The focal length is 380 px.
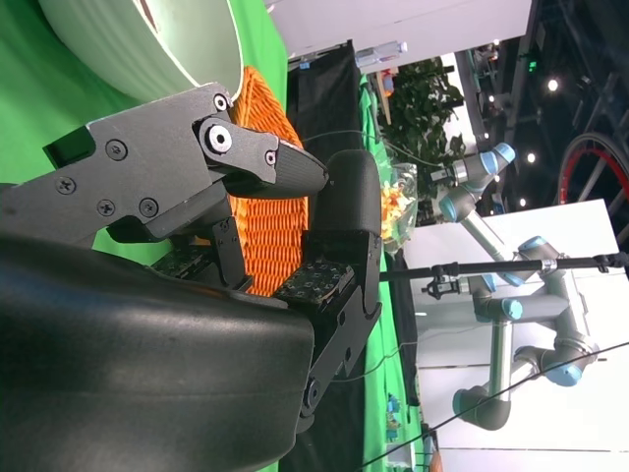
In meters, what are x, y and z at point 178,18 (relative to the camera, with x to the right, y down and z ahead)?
(-0.145, -0.224, 0.391)

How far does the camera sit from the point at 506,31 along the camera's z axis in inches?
100.05

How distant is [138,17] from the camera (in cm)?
23.7

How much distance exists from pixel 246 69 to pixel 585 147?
5521 mm

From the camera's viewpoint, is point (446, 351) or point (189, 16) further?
point (446, 351)

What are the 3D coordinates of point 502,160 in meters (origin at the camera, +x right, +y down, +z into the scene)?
(0.612, -0.248, 1.262)

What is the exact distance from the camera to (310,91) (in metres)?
1.265

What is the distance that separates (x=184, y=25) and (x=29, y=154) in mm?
223

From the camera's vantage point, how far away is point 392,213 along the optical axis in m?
1.109

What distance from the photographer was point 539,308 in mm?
1560

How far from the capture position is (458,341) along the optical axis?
1.753 m

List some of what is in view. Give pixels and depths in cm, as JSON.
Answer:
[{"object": "basket", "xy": [271, 237], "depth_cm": 52.9}]

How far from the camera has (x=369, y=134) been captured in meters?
1.195

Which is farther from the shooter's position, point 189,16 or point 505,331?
point 505,331

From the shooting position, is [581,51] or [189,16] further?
[581,51]

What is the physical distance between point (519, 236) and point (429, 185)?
34.79 inches

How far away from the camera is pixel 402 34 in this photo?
259.7cm

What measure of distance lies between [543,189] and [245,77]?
589.9cm
